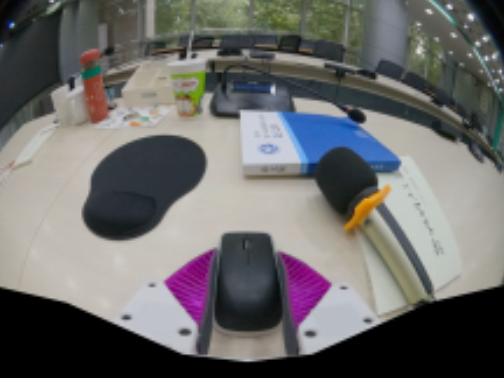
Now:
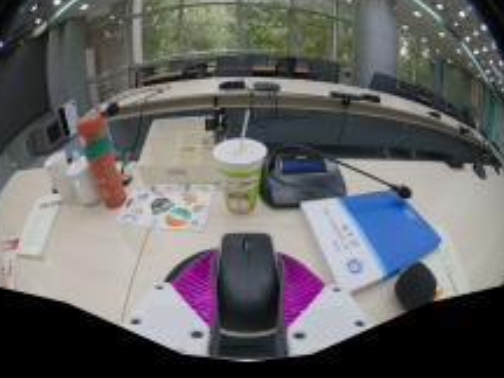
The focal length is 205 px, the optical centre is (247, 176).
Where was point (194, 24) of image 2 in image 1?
[210, 5]
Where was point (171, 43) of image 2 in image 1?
[185, 21]
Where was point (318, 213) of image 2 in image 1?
[252, 116]
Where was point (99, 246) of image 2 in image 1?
[76, 143]
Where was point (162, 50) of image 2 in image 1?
[176, 28]
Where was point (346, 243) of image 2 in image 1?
[268, 134]
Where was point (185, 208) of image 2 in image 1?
[147, 117]
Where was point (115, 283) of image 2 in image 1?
[76, 161]
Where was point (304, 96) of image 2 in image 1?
[298, 66]
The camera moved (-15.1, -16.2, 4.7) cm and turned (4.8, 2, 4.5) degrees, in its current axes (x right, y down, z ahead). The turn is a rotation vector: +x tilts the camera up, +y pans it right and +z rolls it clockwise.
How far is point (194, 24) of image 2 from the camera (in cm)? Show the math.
Match in image 1: (210, 5)
Lens distortion: too large to triangulate
Estimated depth: about 368.8 cm
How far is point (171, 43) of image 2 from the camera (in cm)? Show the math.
Match in image 1: (185, 21)
Lens distortion: too large to triangulate
Estimated depth: about 388.2 cm
